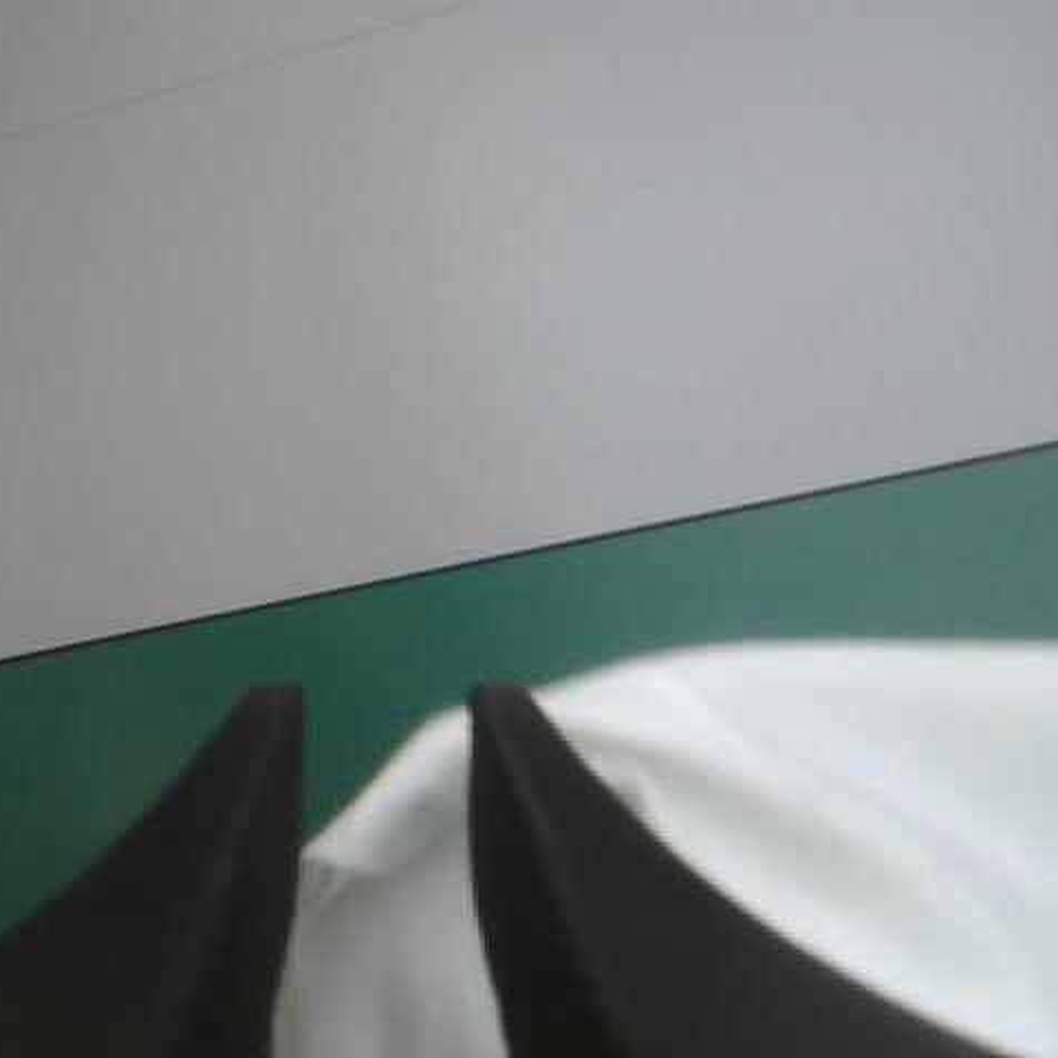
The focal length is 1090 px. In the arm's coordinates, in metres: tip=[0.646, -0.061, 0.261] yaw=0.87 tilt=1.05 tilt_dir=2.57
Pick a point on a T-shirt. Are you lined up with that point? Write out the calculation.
T-shirt: pixel (787, 814)
Where the gripper would land if lowered straight down: below the picture
Gap right in the picture ~ 0.063 m
Gap up in the picture ~ 0.056 m
Picture right, in the arm's axes = (cos(yaw), sin(yaw)) = (cos(0.87), sin(0.87)) = (0.645, 0.764)
Picture up, in the arm's axes = (-sin(yaw), cos(yaw)) = (-0.764, 0.645)
Move = gap right * picture right + gap up * picture up = 0.063 * (0.645, 0.764) + 0.056 * (-0.764, 0.645) = (-0.002, 0.084) m
Target = tip + move = (0.646, -0.061) + (-0.002, 0.084) = (0.644, 0.023) m
Length of the move = sqrt((-0.002)**2 + 0.084**2) = 0.084 m
Lined up (within 0.02 m)? 0.084 >= 0.02, so no
